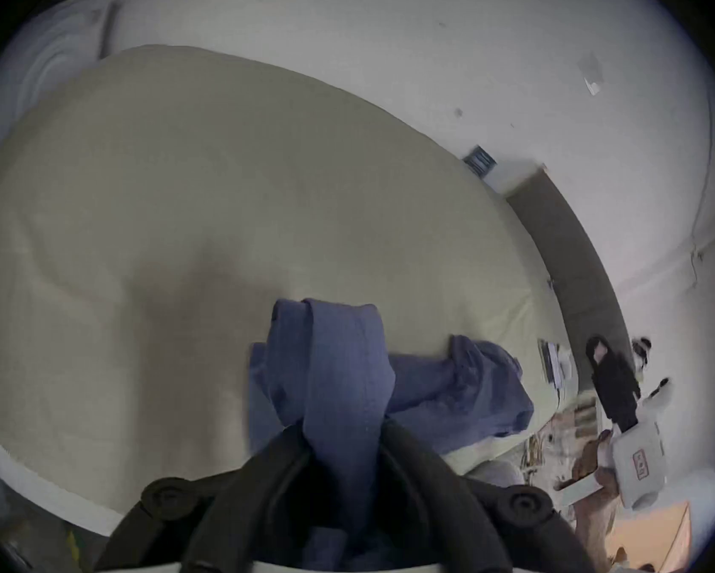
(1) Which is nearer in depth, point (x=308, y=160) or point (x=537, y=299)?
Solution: Point (x=308, y=160)
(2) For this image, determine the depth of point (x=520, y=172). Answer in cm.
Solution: 111.3 centimeters
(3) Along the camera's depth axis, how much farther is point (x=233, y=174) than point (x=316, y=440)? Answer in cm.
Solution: 19.8 centimeters
